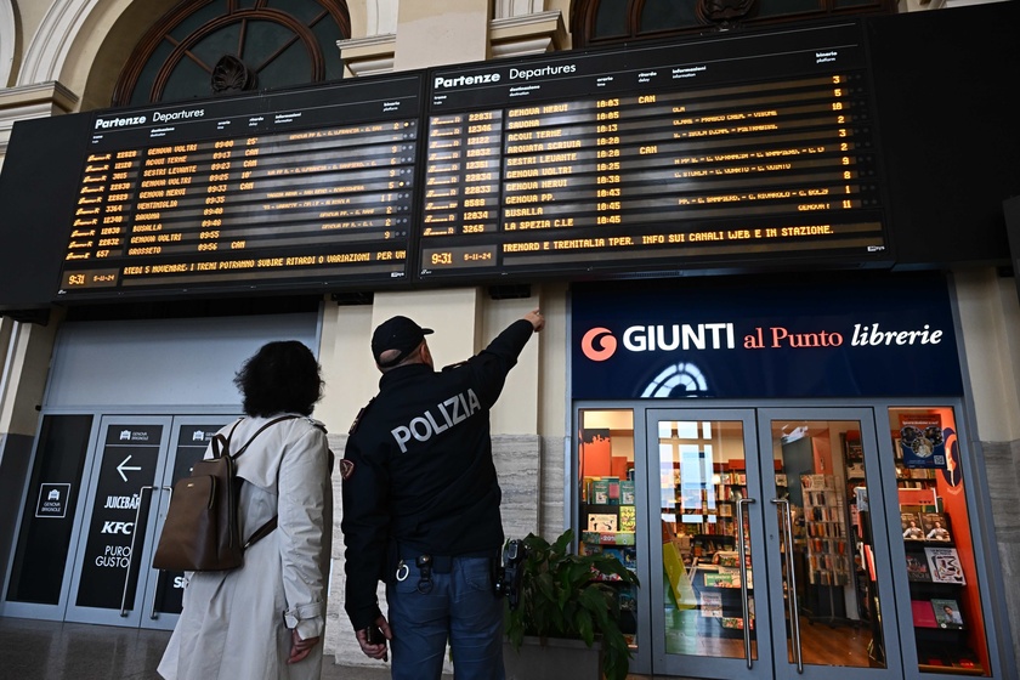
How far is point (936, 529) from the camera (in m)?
4.01
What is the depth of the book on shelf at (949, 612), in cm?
388.1
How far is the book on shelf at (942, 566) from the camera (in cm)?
393.4
